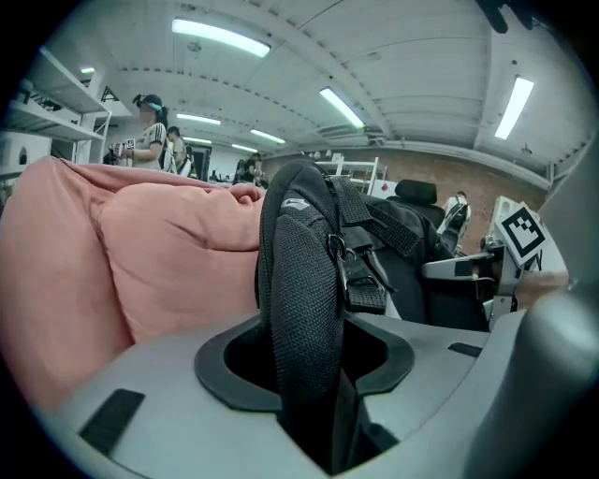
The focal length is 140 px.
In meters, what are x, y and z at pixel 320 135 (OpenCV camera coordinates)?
(0.530, -3.135, 3.682)

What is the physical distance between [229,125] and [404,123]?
5.41 meters

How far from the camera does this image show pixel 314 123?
3344mm

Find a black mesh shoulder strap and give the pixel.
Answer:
(300,280)

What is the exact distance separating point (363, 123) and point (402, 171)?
5.026 ft

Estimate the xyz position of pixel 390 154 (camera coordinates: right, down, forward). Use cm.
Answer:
(227.9, -219.3, 300.7)

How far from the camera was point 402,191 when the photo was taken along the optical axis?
103.8 centimetres

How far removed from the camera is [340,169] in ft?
11.61

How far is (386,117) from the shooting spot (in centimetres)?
223.5

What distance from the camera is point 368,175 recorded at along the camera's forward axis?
3206 millimetres

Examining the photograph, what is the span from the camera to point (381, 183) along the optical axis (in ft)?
9.14

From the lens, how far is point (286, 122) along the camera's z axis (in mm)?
3533

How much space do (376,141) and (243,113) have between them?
3824 millimetres

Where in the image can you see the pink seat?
[140, 262]

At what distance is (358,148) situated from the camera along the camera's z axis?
3.58 m
